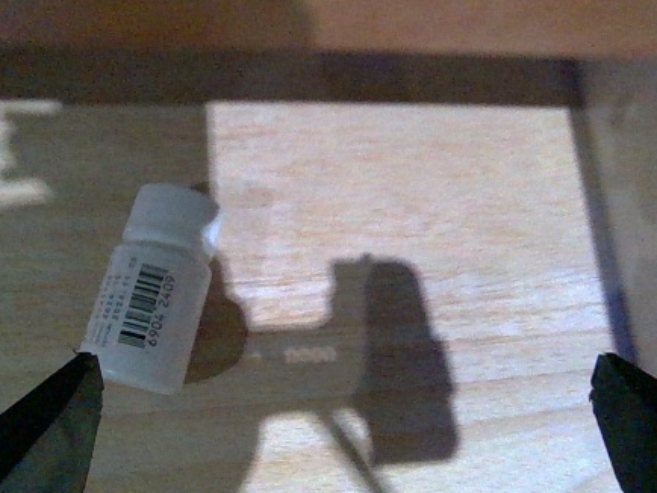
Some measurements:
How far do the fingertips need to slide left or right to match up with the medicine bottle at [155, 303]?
Left: 44 millimetres.
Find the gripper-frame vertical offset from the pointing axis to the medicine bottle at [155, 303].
Down: 23 millimetres.
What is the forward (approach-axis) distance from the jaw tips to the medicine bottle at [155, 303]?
53 millimetres.
